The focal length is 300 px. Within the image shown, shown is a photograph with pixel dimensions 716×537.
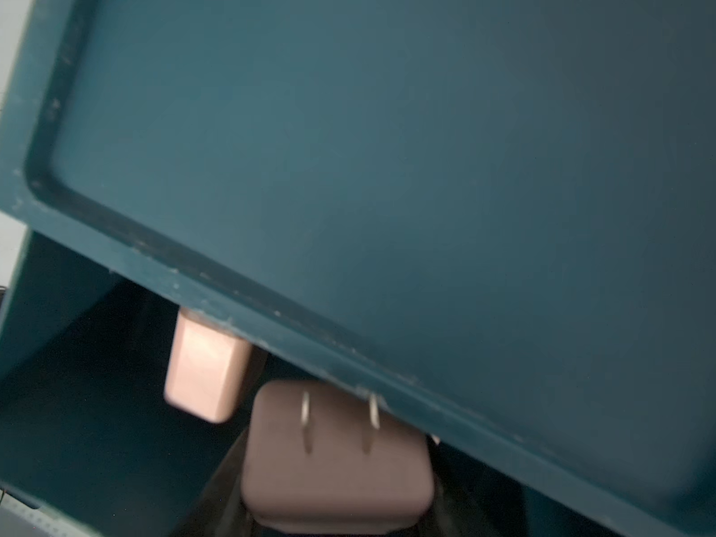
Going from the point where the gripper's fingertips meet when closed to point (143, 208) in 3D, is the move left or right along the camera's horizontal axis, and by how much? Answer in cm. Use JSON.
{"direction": "left", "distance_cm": 3.8}

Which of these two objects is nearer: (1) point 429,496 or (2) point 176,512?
(1) point 429,496

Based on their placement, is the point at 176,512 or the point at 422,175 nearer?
the point at 422,175

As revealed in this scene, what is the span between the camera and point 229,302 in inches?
2.36

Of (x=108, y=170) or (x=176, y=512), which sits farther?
(x=176, y=512)

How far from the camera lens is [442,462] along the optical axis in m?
0.076

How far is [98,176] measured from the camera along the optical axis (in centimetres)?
5.9

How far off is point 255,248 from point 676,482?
0.101 metres

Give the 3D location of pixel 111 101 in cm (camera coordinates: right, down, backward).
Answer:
(-4.9, -3.1, -5.6)

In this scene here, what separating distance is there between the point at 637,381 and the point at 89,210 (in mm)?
118

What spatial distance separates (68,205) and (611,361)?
0.116 metres

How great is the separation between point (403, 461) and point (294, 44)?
0.270ft

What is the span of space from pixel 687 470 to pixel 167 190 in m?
0.122

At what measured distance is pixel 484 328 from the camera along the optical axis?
64 mm

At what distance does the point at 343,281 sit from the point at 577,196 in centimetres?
4.7

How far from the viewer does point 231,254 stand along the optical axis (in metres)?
0.061

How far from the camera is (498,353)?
65 millimetres

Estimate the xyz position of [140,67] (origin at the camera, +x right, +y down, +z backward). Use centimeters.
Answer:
(-4.3, -3.7, -5.5)

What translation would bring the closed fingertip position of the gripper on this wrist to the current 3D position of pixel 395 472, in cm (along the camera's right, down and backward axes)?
(1.4, -1.0, 3.0)

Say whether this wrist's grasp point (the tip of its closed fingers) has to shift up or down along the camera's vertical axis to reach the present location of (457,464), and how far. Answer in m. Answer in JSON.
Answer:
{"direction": "down", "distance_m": 0.052}

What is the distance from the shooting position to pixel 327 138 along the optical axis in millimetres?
58

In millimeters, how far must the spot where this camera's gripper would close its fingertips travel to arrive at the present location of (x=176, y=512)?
85

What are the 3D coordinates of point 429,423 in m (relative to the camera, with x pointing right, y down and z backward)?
(0.015, 0.031, -0.066)

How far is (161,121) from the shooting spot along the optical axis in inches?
2.24

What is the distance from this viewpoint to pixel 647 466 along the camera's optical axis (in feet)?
0.225
